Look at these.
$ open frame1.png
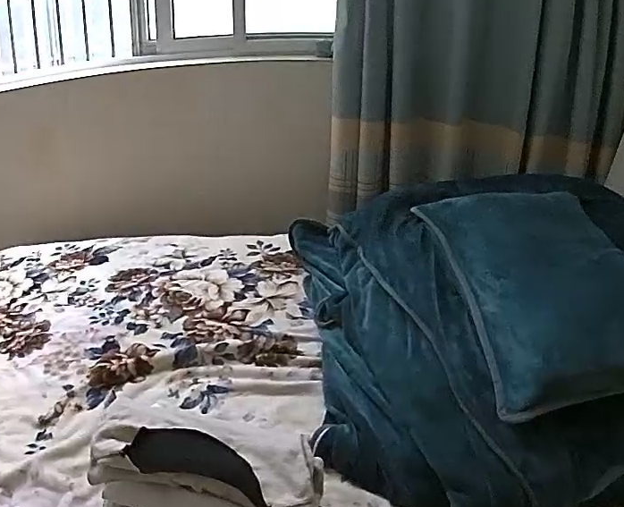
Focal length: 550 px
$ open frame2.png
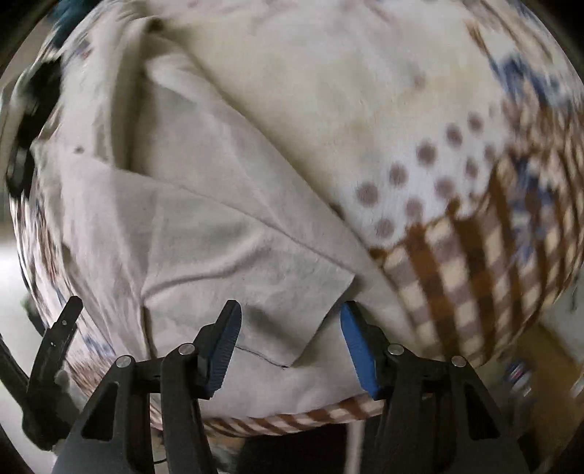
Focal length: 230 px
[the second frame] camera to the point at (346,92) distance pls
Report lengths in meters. 0.09 m
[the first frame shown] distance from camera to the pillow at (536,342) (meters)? 0.70 m
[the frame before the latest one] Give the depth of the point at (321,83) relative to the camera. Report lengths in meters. 1.51 m
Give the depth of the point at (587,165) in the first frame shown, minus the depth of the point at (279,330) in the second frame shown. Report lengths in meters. 1.38 m
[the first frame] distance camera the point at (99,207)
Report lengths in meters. 1.67 m
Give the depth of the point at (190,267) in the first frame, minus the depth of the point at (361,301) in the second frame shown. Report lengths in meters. 1.21 m
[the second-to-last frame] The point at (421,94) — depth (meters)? 1.43 m
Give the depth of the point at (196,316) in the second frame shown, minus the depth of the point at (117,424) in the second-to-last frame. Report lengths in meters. -0.46 m
